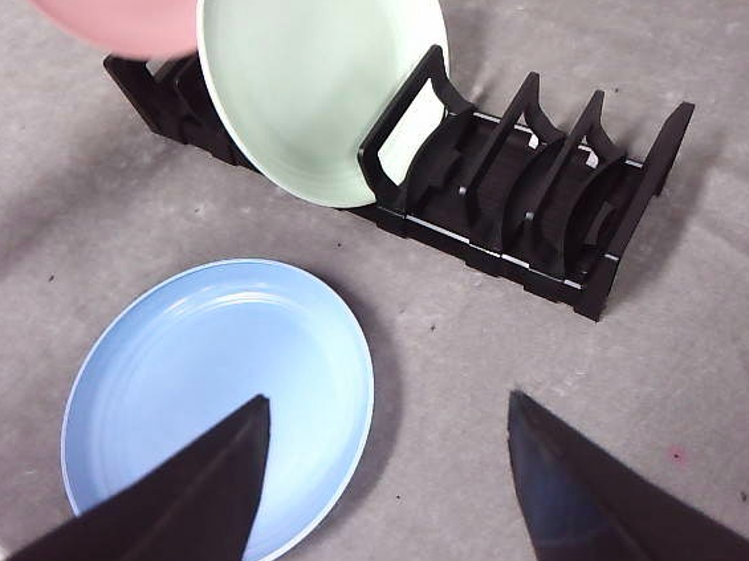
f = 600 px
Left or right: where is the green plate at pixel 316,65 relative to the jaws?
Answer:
Pretty sure it's left.
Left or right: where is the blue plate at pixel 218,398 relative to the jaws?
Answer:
Pretty sure it's left.
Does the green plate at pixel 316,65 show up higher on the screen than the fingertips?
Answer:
Yes.
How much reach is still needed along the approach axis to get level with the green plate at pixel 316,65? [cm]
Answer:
Still 32.3 cm.
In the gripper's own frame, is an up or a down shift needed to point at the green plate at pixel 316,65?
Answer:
Move the gripper up.
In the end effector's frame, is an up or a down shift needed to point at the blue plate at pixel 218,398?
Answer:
It's down.
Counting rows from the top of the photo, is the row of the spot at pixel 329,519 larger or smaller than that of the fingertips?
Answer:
The row number is larger for the spot at pixel 329,519.
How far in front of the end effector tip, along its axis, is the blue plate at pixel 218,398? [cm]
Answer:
23.0 cm in the pointing direction.
